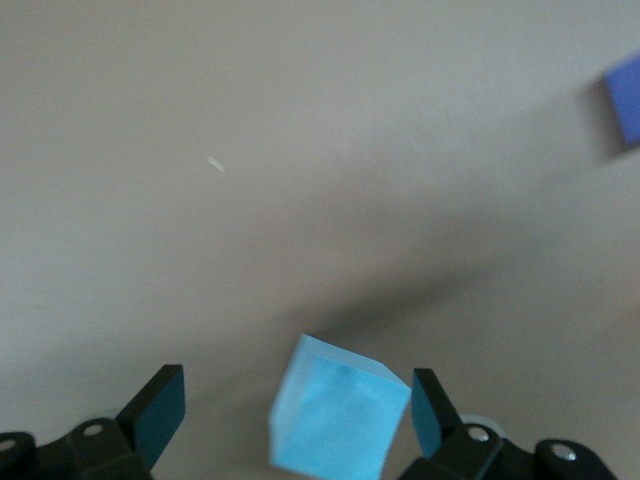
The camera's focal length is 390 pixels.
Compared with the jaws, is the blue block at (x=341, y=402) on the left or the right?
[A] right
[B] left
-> [A]
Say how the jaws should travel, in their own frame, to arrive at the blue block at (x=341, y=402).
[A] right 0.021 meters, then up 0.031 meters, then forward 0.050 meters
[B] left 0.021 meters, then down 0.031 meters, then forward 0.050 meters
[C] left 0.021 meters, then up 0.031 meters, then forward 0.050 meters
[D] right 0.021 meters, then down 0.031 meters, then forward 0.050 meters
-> [D]
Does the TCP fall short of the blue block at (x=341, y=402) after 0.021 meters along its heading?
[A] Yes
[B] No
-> [A]
